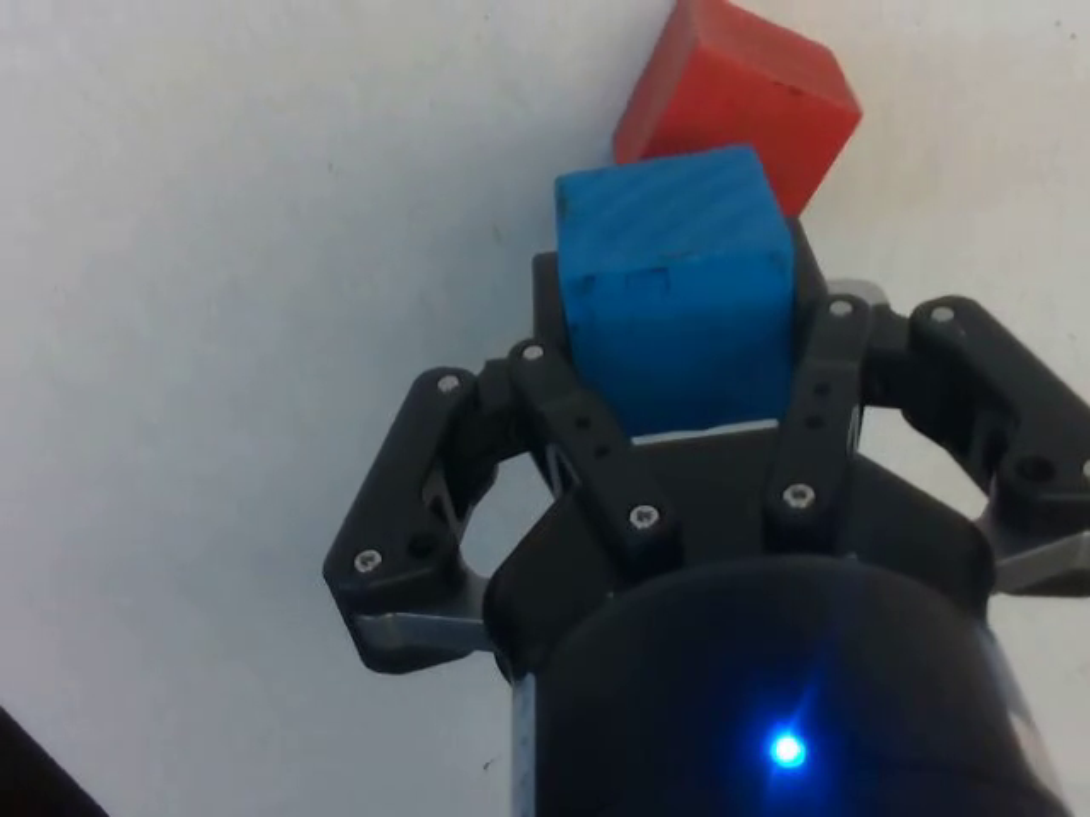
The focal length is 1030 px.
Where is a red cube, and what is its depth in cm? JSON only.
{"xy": [733, 77], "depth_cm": 26.8}
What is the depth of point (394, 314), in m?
0.373
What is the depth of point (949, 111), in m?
0.320
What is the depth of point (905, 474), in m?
0.413
